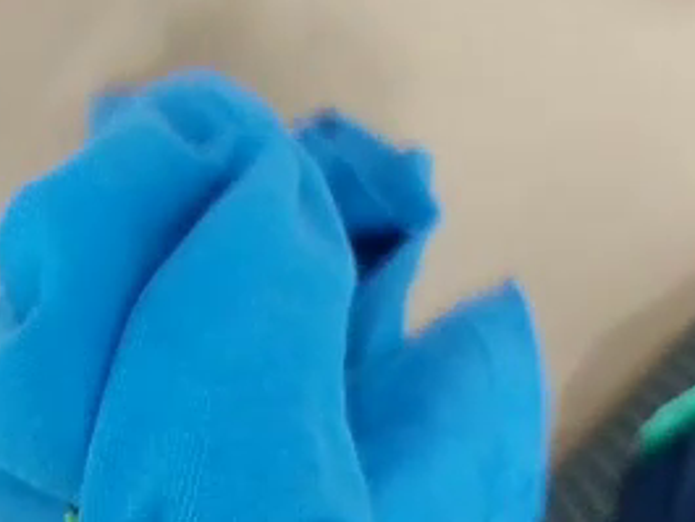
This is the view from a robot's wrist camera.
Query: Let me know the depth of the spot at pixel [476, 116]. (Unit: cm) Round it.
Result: 62
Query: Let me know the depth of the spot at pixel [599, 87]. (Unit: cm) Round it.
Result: 62
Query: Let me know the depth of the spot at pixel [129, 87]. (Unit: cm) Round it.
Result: 60
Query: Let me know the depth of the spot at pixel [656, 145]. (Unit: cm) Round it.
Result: 63
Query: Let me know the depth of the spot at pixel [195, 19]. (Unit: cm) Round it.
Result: 60
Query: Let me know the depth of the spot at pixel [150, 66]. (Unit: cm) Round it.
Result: 60
